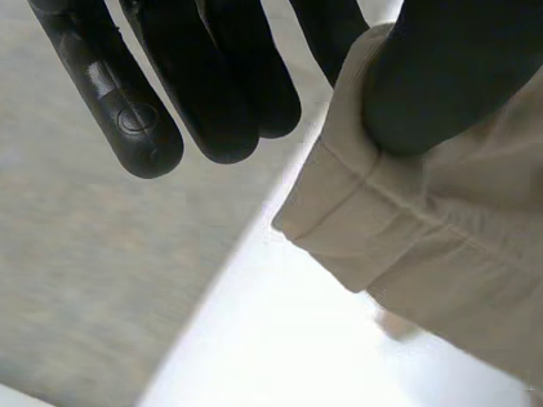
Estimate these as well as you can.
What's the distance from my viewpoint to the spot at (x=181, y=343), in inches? Depth: 30.9in.
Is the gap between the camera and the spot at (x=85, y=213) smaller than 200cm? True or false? True.
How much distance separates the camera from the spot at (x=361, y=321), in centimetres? Around 45.4cm.
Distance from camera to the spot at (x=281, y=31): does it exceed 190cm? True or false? False.
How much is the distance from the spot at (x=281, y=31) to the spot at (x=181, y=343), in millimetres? 505mm
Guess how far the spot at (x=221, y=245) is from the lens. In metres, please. Close to 0.807m.
